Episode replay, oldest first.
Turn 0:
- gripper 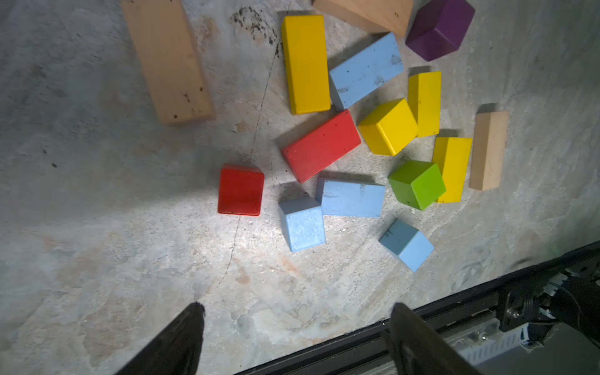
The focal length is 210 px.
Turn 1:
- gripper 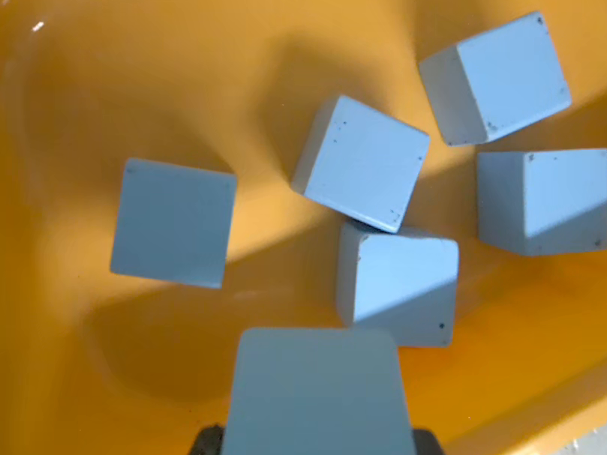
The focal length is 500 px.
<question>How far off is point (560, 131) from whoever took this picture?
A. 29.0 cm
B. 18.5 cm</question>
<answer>B</answer>
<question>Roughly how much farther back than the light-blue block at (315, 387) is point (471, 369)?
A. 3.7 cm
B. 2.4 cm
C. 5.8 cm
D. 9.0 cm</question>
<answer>C</answer>
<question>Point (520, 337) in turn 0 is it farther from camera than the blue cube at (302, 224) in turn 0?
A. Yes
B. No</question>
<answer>A</answer>
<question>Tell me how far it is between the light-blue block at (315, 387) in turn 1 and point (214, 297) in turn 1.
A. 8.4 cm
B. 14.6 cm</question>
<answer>A</answer>
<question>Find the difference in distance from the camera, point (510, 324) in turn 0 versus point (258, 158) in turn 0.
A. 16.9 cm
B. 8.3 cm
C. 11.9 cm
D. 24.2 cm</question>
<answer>C</answer>
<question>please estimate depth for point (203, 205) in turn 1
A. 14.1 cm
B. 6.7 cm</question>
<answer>A</answer>
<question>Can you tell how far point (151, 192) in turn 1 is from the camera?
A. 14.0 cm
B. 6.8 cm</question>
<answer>A</answer>
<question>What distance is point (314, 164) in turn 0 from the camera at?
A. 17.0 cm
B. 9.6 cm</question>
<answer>A</answer>
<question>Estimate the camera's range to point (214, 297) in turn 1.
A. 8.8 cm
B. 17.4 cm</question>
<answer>B</answer>
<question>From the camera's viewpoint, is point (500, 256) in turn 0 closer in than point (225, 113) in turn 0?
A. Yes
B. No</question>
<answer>B</answer>
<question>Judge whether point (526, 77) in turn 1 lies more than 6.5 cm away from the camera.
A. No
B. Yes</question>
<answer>B</answer>
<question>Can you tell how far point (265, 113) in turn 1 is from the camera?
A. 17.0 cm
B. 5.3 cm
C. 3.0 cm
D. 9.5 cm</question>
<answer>A</answer>
